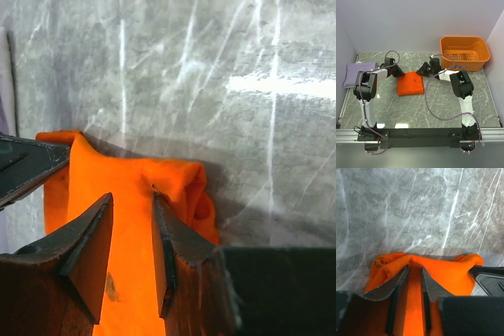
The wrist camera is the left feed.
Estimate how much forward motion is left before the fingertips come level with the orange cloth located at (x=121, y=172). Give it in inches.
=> 0.9
